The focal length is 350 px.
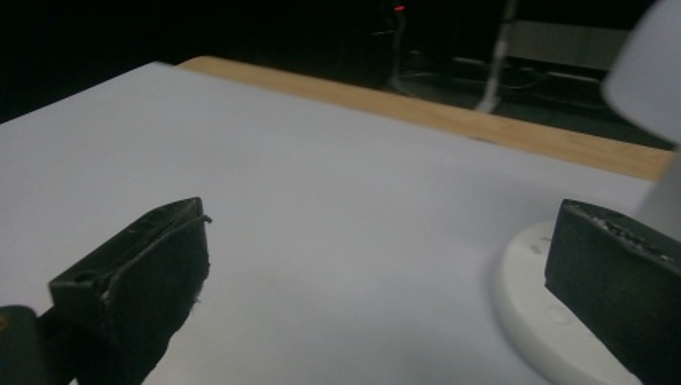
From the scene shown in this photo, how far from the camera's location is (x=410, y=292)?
237 millimetres

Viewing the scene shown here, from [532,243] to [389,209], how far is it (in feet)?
0.365

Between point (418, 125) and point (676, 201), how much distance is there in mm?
268

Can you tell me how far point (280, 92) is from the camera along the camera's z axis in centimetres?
48.0

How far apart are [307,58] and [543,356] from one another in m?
1.474

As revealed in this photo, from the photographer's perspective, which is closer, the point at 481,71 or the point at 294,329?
the point at 294,329

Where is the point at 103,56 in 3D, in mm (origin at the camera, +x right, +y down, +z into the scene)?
(-584, -335, 856)

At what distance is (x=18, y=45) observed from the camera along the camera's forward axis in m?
0.710

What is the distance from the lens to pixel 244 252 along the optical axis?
27.1cm

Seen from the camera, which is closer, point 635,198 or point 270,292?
point 270,292

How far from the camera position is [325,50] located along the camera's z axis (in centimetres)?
153.6

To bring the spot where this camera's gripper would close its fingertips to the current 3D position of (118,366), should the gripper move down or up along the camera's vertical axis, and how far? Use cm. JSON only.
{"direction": "down", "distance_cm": 2.3}

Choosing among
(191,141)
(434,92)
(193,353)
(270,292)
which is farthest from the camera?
(434,92)

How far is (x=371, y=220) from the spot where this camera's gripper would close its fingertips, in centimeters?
17.9

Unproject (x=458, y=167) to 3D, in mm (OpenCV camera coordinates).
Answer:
(115, -24, 337)

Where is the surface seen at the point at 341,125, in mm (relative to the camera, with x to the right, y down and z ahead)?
(2, -77, 406)

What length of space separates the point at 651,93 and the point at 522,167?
0.730 feet

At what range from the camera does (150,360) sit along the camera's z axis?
0.212ft

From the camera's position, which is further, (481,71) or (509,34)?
(481,71)

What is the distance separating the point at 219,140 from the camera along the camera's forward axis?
0.396 meters

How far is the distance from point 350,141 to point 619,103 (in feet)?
0.868

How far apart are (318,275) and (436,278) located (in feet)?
0.272

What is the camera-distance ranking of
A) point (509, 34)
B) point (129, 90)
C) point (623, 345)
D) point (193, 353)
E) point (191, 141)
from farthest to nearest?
1. point (509, 34)
2. point (129, 90)
3. point (191, 141)
4. point (193, 353)
5. point (623, 345)

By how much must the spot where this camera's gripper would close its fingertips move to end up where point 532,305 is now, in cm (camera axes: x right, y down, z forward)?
(10.0, 5.7, 8.3)

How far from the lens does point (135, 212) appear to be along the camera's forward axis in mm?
312

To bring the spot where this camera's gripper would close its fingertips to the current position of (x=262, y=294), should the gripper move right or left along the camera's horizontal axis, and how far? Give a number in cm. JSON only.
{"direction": "left", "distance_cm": 6.3}

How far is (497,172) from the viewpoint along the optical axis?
0.329 metres
